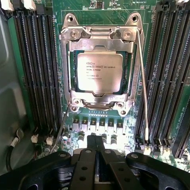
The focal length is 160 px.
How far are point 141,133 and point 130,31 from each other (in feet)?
0.372

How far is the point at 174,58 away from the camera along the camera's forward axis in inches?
5.75

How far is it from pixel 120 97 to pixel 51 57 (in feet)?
0.269

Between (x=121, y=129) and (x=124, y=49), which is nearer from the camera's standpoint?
(x=124, y=49)

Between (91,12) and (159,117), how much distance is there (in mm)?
127

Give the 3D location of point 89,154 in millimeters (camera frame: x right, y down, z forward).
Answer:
(-3, 39, 101)

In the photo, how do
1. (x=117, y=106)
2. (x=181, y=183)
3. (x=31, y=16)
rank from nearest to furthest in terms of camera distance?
(x=181, y=183), (x=31, y=16), (x=117, y=106)

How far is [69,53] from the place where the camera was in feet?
0.487

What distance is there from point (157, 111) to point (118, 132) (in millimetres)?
49

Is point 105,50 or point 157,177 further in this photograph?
point 105,50

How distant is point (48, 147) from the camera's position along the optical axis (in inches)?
8.40

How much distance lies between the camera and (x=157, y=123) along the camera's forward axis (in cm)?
17.8

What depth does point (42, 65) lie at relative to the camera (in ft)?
0.526

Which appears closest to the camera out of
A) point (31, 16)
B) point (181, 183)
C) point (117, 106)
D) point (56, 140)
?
point (181, 183)

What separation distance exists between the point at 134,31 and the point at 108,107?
0.265 ft

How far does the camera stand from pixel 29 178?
0.076 metres

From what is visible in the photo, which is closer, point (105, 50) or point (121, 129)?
point (105, 50)

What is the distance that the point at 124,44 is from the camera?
14.0 centimetres

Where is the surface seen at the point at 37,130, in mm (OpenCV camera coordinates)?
(-75, 47, 196)

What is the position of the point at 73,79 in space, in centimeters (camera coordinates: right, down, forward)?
(-2.3, -1.6, 16.6)

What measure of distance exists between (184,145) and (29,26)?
0.210m

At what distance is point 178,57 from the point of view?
14.5 centimetres

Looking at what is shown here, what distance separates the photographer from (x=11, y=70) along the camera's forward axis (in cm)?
16.2
